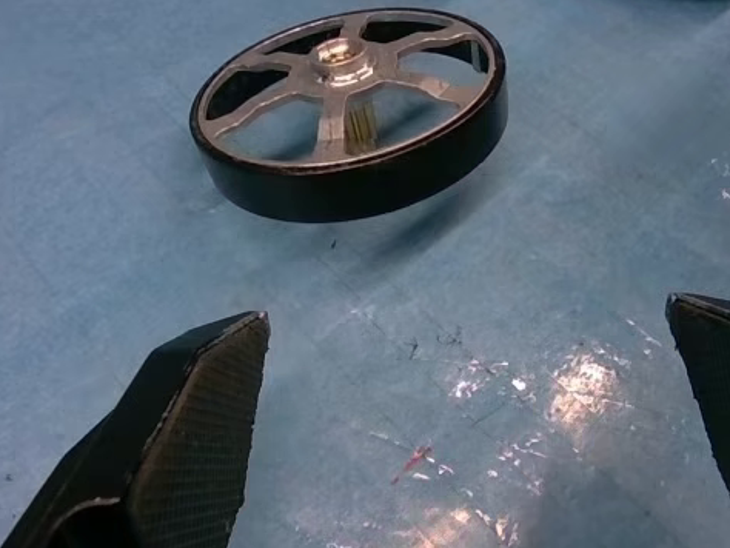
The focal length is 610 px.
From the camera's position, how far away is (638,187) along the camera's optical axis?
0.556ft

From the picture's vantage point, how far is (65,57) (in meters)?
0.193

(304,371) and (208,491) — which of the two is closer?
(208,491)

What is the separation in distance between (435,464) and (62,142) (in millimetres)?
134

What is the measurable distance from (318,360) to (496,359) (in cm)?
4.2

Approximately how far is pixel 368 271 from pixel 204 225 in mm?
45

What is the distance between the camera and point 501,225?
16.2 centimetres

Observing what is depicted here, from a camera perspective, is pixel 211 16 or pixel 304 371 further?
pixel 211 16

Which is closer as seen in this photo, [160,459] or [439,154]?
[160,459]

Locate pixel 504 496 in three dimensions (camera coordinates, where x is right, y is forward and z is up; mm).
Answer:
(29, 127, -47)

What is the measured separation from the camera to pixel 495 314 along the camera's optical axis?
14.8 cm

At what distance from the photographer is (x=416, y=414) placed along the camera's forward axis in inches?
5.34

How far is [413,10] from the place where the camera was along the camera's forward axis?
172 mm

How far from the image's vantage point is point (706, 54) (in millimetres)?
201

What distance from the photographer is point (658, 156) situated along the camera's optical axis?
17.6 cm

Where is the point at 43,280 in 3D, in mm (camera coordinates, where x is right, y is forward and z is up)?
(-77, 151, -2)

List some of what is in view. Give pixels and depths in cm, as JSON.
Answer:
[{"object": "rotor", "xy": [347, 114], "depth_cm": 14.4}]

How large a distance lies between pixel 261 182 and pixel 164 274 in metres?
0.039
